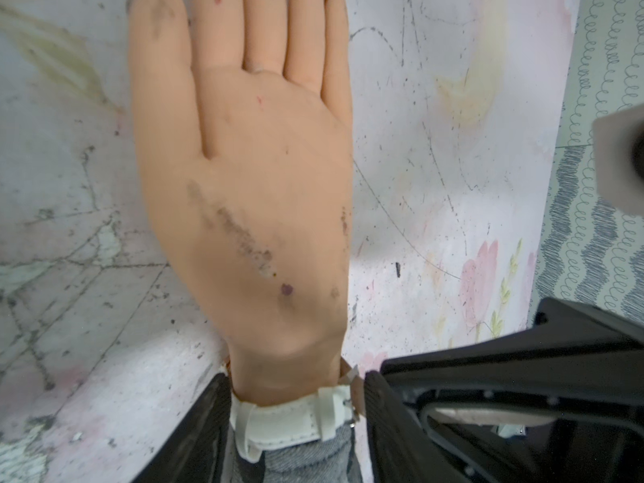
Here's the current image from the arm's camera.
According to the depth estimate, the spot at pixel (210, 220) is 8.1 cm from the camera.
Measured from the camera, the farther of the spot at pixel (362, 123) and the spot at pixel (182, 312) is the spot at pixel (362, 123).
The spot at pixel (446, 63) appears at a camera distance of 21.7 cm.
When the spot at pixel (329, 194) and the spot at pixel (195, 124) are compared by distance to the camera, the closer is the spot at pixel (195, 124).
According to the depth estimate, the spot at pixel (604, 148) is 9.8 cm from the camera.
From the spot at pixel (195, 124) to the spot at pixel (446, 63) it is 21.5 cm.
